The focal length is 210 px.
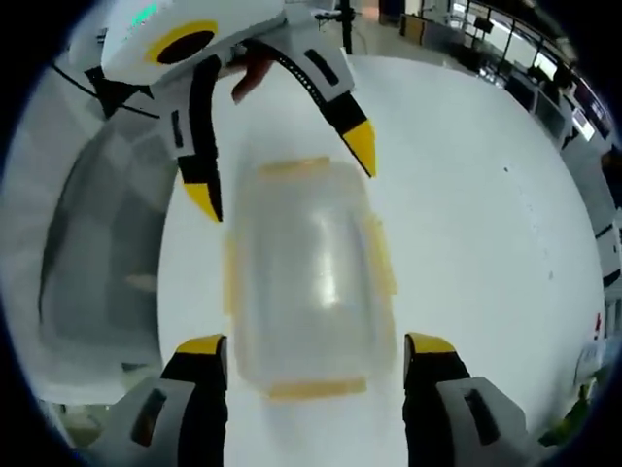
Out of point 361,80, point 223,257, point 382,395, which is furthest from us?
point 361,80

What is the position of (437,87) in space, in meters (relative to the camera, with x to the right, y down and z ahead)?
(0.321, -0.396, 0.352)

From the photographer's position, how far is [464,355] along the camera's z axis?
158 millimetres

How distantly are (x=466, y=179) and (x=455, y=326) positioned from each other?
21.0 centimetres

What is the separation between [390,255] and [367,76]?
435 mm

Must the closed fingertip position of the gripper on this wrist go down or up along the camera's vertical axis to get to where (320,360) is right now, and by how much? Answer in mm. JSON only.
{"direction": "down", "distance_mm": 63}

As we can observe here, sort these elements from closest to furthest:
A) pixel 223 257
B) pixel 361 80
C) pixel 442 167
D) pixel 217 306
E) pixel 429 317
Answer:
pixel 429 317
pixel 217 306
pixel 223 257
pixel 442 167
pixel 361 80

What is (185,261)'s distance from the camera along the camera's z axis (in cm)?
22.5

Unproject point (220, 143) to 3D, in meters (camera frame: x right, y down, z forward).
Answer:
(-0.162, -0.165, 0.300)

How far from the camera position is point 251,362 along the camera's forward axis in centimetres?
17.8

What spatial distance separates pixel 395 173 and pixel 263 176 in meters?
0.174

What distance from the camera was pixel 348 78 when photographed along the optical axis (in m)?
0.090

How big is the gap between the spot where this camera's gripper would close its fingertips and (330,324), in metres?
0.067

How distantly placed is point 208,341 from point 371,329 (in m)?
0.152

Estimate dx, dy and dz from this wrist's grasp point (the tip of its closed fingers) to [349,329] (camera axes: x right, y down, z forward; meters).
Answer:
(0.023, 0.033, 0.058)

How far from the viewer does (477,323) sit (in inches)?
6.64

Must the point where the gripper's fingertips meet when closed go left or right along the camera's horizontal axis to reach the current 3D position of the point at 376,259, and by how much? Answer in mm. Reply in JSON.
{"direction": "right", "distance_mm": 54}

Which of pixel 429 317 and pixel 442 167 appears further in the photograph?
pixel 442 167

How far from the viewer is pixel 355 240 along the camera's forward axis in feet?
0.716

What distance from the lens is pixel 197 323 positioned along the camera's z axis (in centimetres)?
19.6

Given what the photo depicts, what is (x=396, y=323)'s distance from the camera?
183mm

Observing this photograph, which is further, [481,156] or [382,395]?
[481,156]

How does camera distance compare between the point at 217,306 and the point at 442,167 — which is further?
the point at 442,167

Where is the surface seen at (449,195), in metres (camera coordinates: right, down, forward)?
(0.182, -0.060, 0.230)

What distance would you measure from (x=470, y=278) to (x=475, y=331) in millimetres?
64

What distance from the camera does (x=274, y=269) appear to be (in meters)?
0.214

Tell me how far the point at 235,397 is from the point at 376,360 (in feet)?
0.512
